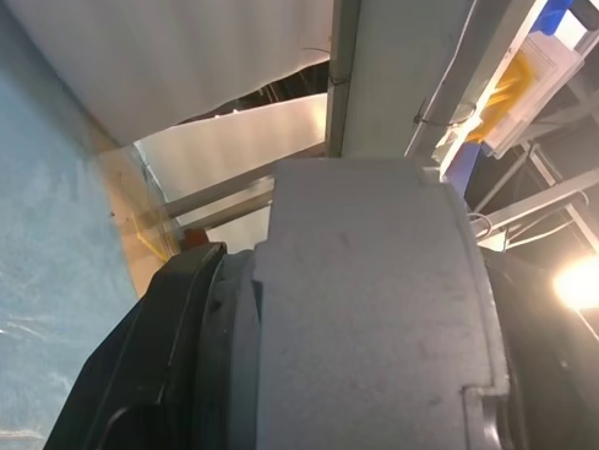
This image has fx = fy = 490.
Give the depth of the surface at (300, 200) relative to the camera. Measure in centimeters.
Approximately 7.4 cm
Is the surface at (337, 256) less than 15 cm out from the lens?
Yes
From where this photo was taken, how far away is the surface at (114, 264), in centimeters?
Approximately 53.1 cm
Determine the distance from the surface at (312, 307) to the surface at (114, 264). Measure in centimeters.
Approximately 51.3 cm
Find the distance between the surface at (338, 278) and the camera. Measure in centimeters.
Approximately 6.6 cm
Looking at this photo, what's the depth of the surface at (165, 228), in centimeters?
Approximately 96.0 cm
